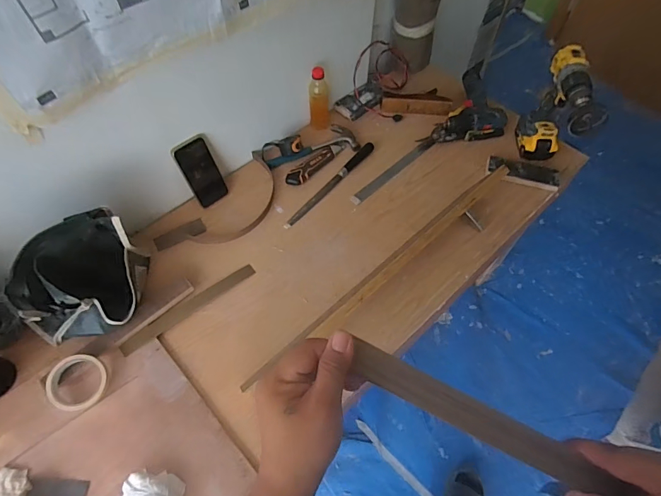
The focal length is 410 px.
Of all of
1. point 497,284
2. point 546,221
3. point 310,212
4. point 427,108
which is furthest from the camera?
point 546,221

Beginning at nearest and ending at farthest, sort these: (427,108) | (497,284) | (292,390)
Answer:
(292,390) → (427,108) → (497,284)

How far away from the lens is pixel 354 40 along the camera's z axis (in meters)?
1.03

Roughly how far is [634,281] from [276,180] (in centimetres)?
144.8

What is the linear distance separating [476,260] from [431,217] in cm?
14.5

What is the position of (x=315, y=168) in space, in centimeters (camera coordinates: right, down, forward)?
(-4.0, -20.3, 104.0)

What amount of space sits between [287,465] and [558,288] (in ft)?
5.10

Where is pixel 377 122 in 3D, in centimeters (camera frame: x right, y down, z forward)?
(13.3, -35.4, 114.7)

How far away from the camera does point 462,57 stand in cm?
165.8

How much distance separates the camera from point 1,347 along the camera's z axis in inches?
30.58

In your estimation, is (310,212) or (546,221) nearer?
(310,212)

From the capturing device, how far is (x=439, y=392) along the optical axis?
0.35 meters

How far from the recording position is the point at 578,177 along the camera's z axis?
1856mm

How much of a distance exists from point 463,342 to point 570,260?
597mm

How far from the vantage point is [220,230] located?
963 millimetres

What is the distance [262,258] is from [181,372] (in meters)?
0.29

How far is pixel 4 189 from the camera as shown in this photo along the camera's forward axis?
0.76m

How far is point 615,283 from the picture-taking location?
1566 mm

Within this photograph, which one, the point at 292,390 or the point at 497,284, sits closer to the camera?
the point at 292,390

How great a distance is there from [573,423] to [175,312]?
1287mm

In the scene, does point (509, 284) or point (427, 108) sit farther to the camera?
point (509, 284)

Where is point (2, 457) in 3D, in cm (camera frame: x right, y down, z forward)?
(-57.2, 36.4, 70.8)

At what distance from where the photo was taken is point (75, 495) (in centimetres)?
66.5
